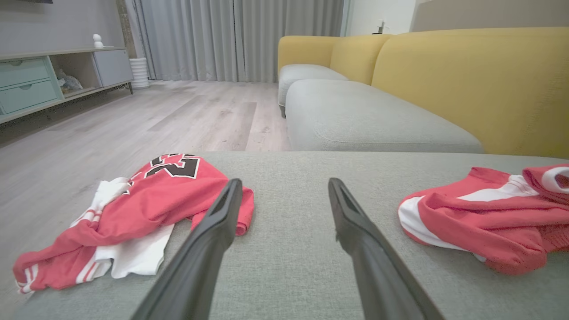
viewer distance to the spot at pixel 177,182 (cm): 28.5
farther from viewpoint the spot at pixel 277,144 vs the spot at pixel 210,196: spot at pixel 277,144
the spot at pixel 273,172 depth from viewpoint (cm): 37.0
